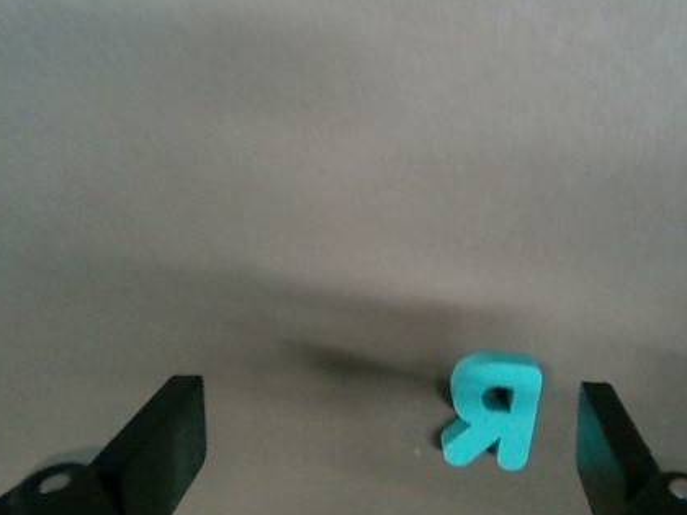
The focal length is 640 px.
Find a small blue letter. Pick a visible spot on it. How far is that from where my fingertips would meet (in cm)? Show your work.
Where the fingertips would meet: at (392, 411), depth ≈ 16.4 cm
Small blue letter: at (498, 386), depth ≈ 19.0 cm
Forward = object depth - fingertip depth = 19.0 - 16.4 = 2.6 cm
Right of the fingertips ≈ 3.0 cm
Down from the fingertips ≈ 0.2 cm
Distance = sqrt(forward^2 + right^2 + down^2) = sqrt(2.6^2 + 3.0^2 + 0.2^2) = 4.0 cm
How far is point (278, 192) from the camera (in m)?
0.176
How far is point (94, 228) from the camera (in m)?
0.174
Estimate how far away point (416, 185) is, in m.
0.178
